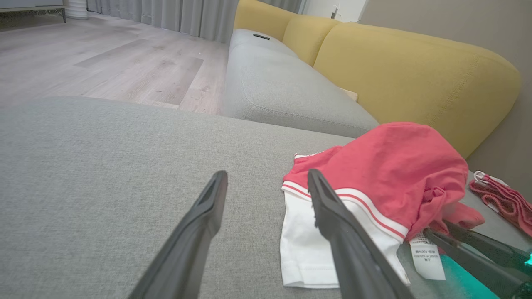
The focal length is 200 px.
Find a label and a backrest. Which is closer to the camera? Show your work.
Label: at (425, 254), depth ~ 20.9 cm
Backrest: at (433, 81), depth ~ 64.6 cm
Comparison: 20.9 < 64.6
Answer: label
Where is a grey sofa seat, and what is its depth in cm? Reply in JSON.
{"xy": [109, 163], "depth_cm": 22.0}
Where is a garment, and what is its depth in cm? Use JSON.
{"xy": [396, 172], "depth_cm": 25.2}
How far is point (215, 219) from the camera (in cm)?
8.3
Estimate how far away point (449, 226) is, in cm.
23.1
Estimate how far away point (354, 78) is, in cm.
104.4
